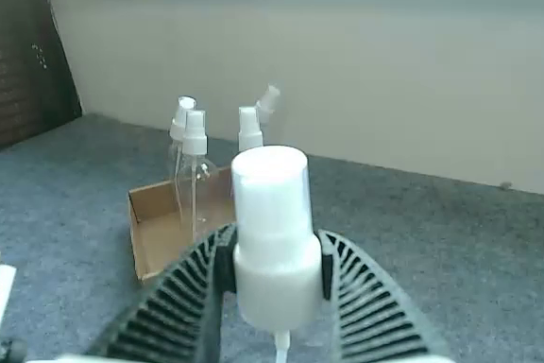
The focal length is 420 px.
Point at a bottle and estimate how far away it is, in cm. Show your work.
Position in the image: (196, 176)
Edge pixels: (191, 231), (204, 112)
Span in pixels = sqrt((204 - 191)^2 + (231 - 112)^2) = 120 px
True span ≈ 12.2 cm
Depth = focal length * true span / span in pixels = 420 * 12.2 / 120 = 42.7 cm
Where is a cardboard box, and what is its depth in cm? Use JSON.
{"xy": [159, 239], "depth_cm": 45.3}
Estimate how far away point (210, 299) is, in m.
0.096
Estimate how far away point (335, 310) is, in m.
0.093
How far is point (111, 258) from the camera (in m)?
0.438
